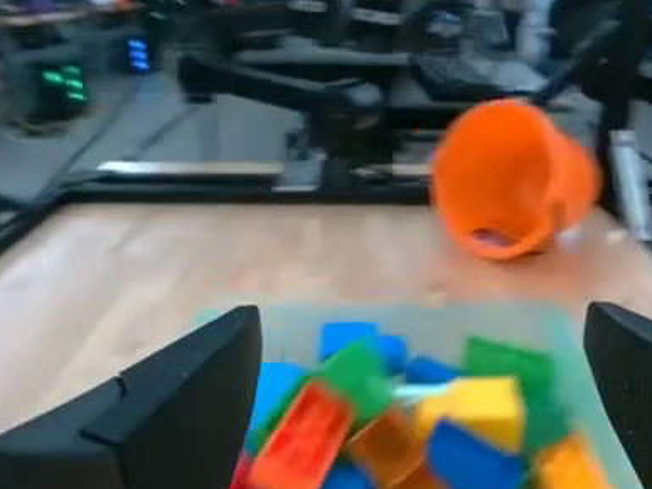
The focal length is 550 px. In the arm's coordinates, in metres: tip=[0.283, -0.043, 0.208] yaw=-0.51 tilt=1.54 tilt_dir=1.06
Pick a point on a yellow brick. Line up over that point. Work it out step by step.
Yellow brick: pixel (573, 481)
Going straight down, the gripper lands: below the image
Gap right in the image ≈ 0.104 m
Gap up in the image ≈ 0.130 m
Image right, in the arm's axes = (cos(yaw), sin(yaw)) = (cos(-0.51), sin(-0.51)) = (0.873, -0.488)
Image up, in the arm's axes = (-sin(yaw), cos(yaw)) = (0.488, 0.873)
Move = gap right × image right + gap up × image up = 0.104 × (0.873, -0.488) + 0.130 × (0.488, 0.873) = (0.154, 0.063) m
New position = tip + move = (0.283, -0.043) + (0.154, 0.063) = (0.437, 0.020) m
Distance to move = √(0.154² + 0.063²) = 0.166 m
Lined up before moving (within 0.02 m)? 0.166 ≥ 0.02, so no
